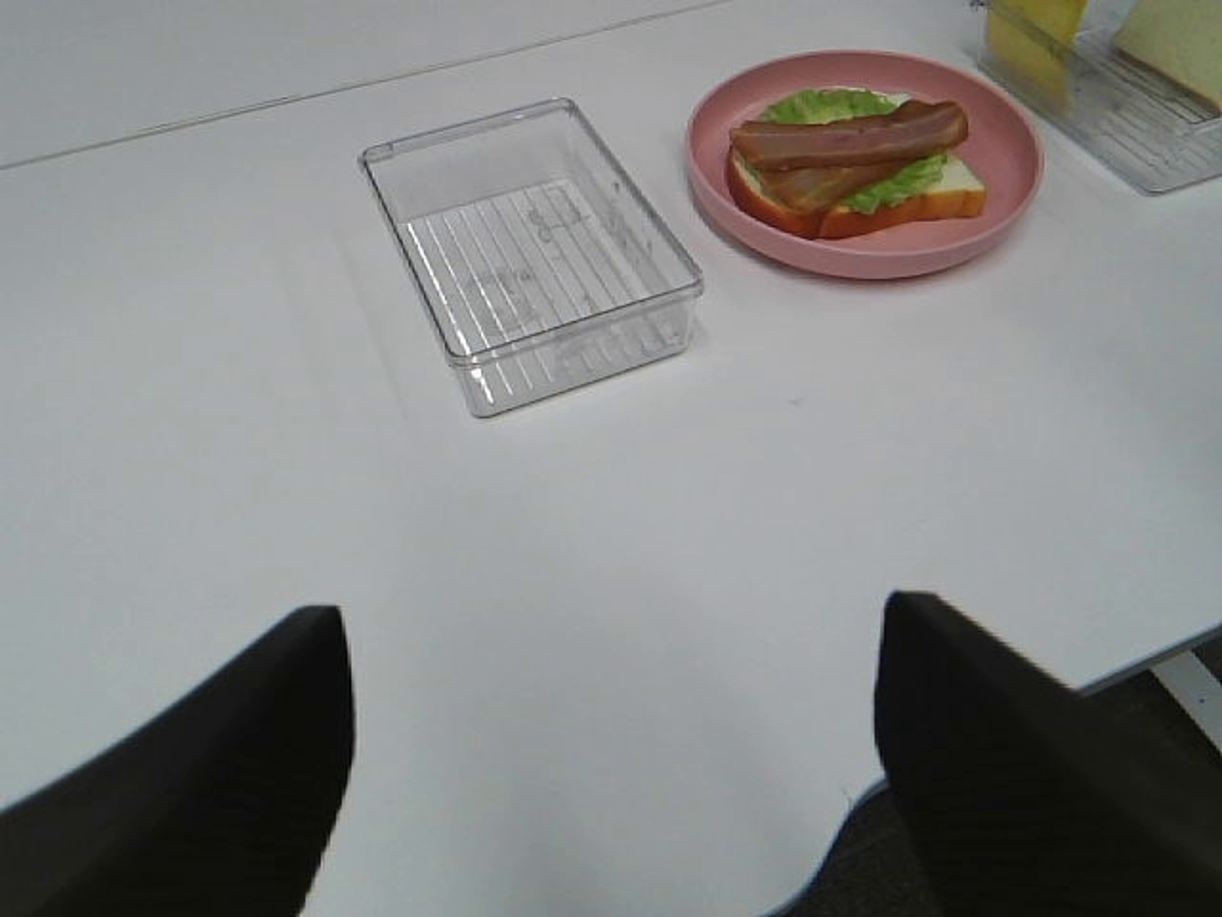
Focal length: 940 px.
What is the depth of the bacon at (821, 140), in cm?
54.5
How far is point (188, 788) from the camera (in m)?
0.08
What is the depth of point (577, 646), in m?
0.39
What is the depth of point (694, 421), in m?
0.47
